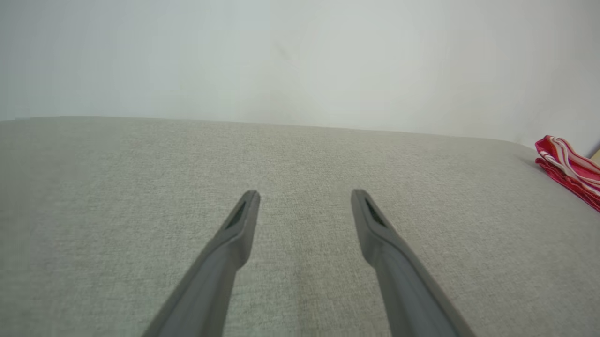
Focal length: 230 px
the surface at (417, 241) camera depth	19 cm
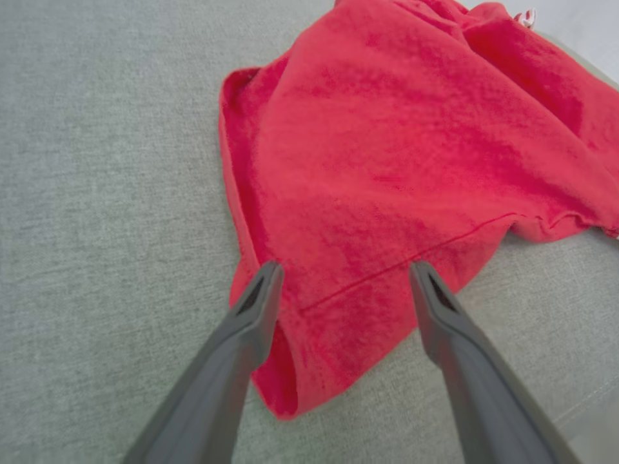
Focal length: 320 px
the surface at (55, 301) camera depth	11 cm
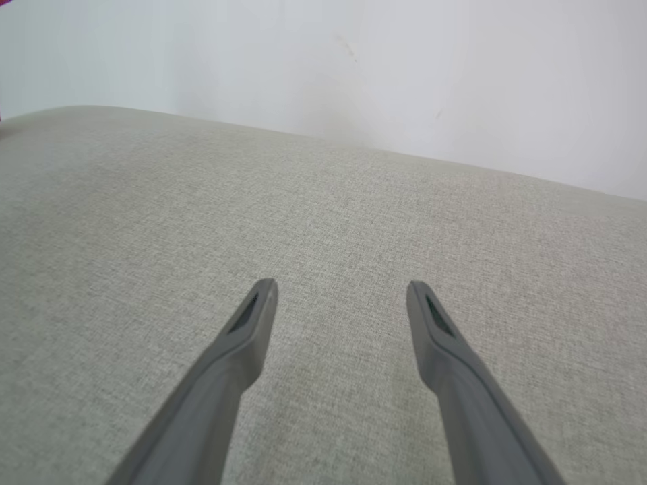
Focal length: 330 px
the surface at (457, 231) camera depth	22 cm
